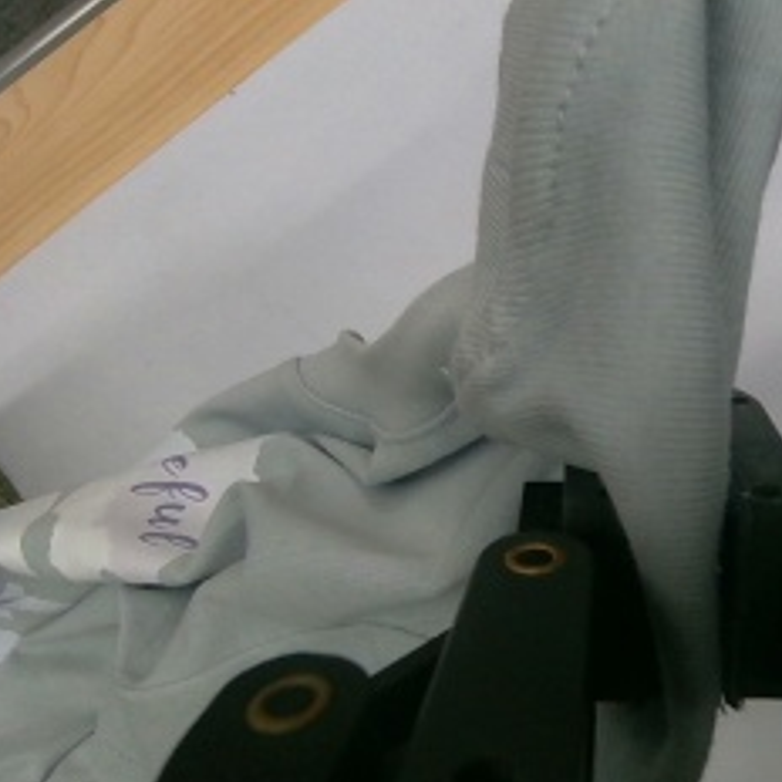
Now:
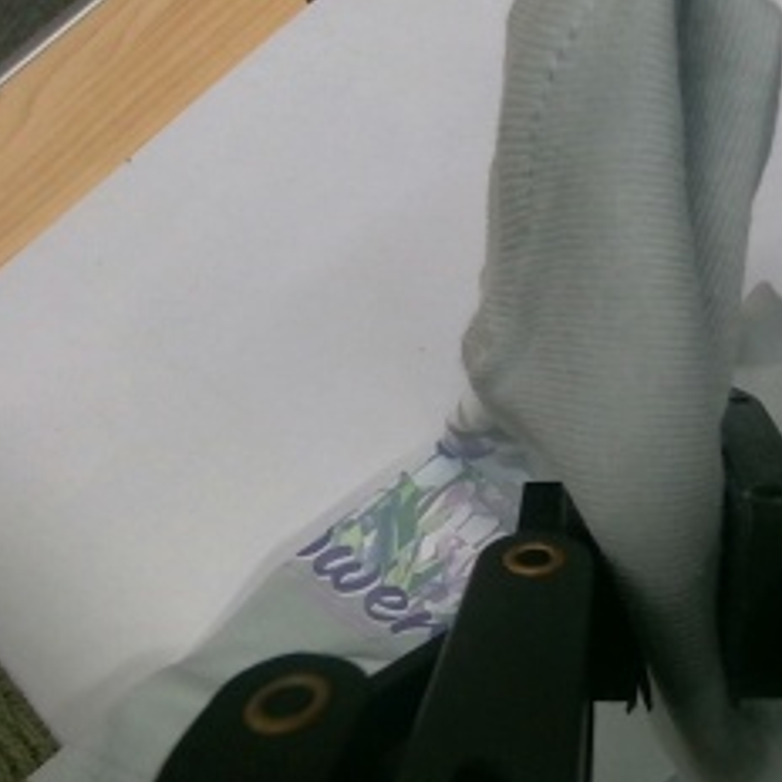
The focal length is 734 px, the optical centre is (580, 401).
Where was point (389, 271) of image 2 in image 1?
hidden
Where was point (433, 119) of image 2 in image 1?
hidden
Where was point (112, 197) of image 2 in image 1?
[214, 129]
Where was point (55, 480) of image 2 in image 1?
[144, 414]
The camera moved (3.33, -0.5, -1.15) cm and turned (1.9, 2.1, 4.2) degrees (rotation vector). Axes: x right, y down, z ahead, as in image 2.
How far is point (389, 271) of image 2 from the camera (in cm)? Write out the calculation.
Match in image 1: hidden, so can't triangulate
Depth: about 34.6 cm
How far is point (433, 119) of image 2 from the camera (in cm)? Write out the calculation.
Match in image 1: hidden, so can't triangulate
Depth: about 35.5 cm
